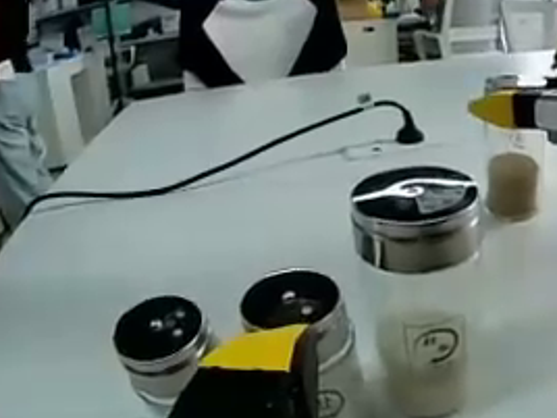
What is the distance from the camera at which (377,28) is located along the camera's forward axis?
8.634 feet

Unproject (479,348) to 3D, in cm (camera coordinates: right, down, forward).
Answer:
(11.2, 8.7, 23.3)

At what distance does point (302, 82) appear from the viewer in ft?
3.334

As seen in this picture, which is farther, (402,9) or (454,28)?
(402,9)

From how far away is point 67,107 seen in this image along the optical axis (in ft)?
10.304

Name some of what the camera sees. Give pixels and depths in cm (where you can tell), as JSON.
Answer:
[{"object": "tall silver-lidded bottle", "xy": [418, 298], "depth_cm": 16.6}, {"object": "white table", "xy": [181, 246], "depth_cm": 41.0}, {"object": "black cable", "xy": [244, 152]}]

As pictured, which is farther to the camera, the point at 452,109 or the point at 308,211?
the point at 452,109

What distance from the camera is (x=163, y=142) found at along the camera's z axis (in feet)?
2.371

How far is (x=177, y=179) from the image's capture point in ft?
1.838

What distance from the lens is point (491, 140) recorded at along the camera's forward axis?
13.00 inches

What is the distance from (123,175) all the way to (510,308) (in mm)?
526

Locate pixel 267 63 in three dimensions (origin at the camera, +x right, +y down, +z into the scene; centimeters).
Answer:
(-4.4, -38.4, 114.7)

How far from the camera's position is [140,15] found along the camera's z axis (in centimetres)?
471.6

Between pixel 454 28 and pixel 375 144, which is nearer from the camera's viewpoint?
pixel 375 144

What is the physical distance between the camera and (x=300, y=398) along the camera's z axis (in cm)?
9.3

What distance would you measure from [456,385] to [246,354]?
135 millimetres

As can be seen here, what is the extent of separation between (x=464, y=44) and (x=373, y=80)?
1.782 meters

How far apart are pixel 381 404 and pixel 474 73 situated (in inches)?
34.31
